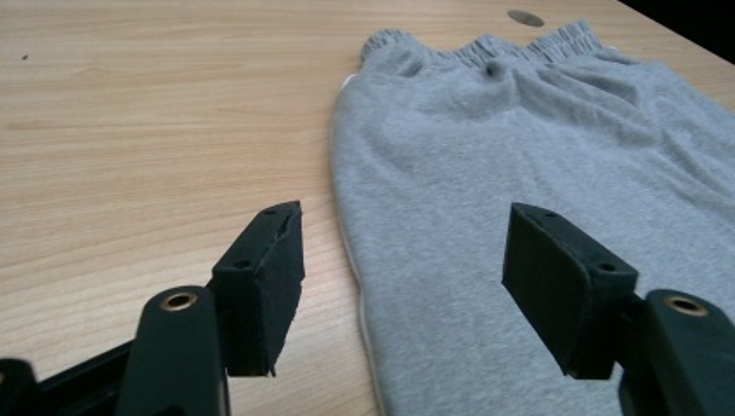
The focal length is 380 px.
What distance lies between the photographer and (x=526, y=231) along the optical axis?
0.091m

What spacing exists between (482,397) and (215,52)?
314 millimetres

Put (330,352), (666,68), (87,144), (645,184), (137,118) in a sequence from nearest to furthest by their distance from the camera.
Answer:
(330,352), (87,144), (137,118), (645,184), (666,68)

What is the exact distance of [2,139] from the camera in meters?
0.214

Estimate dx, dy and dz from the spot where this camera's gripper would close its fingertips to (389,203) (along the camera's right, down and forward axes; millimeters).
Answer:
(3, -10, 108)

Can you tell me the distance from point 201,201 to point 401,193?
11.4 centimetres

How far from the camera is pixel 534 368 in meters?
0.174

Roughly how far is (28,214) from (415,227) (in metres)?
0.198

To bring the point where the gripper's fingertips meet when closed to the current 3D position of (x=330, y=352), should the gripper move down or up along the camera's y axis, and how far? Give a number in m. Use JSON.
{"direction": "down", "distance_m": 0.056}

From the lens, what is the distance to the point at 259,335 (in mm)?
73

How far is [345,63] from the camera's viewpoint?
336 mm

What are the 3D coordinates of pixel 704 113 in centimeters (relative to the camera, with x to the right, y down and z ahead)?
(32.8, -9.2, 36.4)

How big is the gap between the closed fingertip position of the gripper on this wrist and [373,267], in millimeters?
83

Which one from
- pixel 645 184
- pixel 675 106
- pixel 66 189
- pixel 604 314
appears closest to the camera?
pixel 604 314

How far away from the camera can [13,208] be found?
0.611 feet

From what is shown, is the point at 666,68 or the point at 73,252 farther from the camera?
the point at 666,68

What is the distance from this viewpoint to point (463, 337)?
0.586ft

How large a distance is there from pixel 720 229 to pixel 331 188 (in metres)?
0.272

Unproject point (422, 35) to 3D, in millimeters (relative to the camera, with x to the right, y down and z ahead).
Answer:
(58, -185, 402)

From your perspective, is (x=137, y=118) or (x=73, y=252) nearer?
(x=73, y=252)

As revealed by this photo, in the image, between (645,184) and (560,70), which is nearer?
(645,184)

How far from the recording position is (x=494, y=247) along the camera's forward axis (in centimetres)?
21.8

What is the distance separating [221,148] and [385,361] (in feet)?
0.536

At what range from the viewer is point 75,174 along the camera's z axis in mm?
207

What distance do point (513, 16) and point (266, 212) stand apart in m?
0.515

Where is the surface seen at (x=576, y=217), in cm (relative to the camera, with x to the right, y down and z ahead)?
(13.6, 0.6, 24.4)

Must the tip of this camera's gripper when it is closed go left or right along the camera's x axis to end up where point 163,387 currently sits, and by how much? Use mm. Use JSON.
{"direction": "left", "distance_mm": 37}
